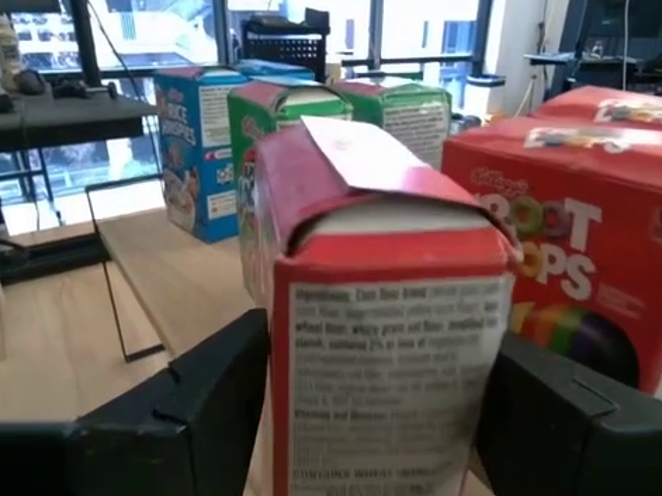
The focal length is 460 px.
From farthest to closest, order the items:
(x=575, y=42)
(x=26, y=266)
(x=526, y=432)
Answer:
(x=575, y=42)
(x=26, y=266)
(x=526, y=432)

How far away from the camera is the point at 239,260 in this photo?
326 mm

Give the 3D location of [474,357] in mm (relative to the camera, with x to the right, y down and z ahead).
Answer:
(24, 18, 77)

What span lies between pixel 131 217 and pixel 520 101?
5.233 m

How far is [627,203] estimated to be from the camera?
0.104 metres

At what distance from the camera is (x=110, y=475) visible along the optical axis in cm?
4.2

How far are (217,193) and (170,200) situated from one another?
0.065m

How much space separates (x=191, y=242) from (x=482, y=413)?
0.998 feet

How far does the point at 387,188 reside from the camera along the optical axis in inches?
3.11

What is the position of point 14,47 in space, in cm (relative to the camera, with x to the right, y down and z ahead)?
(-82.3, -52.3, 115.5)

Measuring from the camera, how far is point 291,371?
0.076m

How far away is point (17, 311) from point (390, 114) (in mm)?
519

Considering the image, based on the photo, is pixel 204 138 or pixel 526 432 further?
pixel 204 138

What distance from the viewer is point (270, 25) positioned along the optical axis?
7.011ft

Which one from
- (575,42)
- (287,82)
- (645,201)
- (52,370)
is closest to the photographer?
(645,201)

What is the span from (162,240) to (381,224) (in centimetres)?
31.1

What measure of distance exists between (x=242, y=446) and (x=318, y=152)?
63mm

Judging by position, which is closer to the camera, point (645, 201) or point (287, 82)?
point (645, 201)

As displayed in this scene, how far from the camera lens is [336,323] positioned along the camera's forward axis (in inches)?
2.85

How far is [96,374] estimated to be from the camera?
43.0 centimetres

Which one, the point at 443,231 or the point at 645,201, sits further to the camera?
the point at 645,201

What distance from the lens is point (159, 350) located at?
0.463 m

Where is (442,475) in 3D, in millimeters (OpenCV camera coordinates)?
(20, 42, 84)
